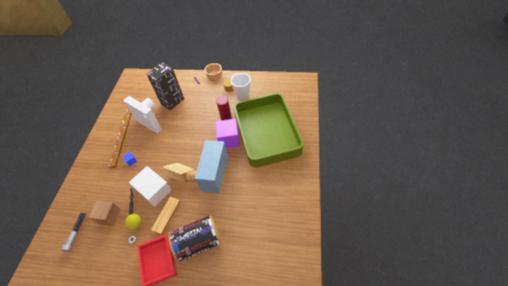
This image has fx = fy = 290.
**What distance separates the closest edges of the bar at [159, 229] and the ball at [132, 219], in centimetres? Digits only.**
3.5

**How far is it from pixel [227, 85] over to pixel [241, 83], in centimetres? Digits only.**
5.6

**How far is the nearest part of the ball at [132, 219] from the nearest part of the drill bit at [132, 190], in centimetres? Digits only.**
1.4

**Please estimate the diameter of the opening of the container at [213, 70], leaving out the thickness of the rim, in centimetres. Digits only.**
5.7

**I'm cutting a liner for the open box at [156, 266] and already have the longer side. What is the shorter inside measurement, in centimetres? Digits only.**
6.5

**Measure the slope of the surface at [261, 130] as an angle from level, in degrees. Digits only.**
0

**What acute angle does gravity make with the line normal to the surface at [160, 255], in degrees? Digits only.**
0

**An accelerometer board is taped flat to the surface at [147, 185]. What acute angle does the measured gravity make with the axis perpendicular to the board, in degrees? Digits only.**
0

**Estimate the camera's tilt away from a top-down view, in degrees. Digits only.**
35

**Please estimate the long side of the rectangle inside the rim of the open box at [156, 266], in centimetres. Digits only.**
8.7

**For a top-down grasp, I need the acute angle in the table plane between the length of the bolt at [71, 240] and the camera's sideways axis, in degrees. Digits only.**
83

